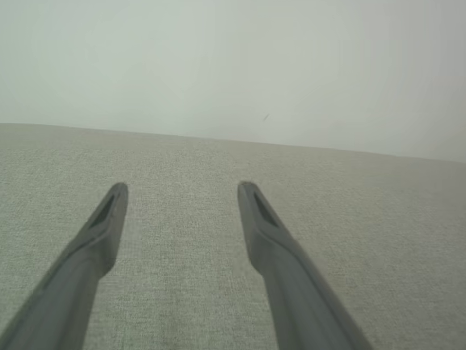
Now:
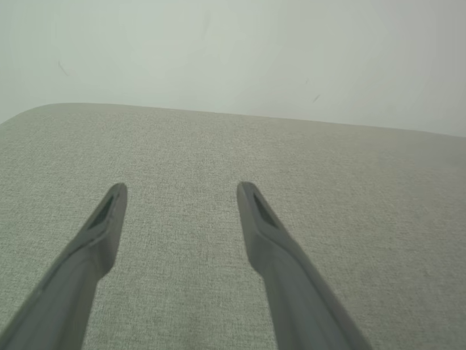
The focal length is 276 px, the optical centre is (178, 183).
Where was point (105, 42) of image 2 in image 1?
[36, 54]
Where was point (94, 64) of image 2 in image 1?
[25, 78]
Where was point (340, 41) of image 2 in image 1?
[285, 61]
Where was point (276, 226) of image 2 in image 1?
on the gripper
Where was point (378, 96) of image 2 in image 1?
[323, 116]
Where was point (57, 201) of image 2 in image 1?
out of view
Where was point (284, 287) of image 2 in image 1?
on the gripper
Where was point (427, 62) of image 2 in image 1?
[368, 83]
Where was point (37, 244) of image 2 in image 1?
out of view
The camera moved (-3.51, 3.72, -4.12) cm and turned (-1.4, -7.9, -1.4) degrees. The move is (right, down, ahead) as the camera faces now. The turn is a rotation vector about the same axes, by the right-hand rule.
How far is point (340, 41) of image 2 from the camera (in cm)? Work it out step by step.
In image 1: (285, 61)
Lens distortion: small
With the camera's turn undone = (285, 61) rotated by (1.4, 7.9, 1.4) degrees = (337, 48)
Parallax in y = 48 - 41 = 7 px, too small to triangulate
Estimated depth ≈ 55.3 cm
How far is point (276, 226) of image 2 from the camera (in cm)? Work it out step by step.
In image 1: it moves with the camera, so can't triangulate
Estimated depth ≈ 8.5 cm
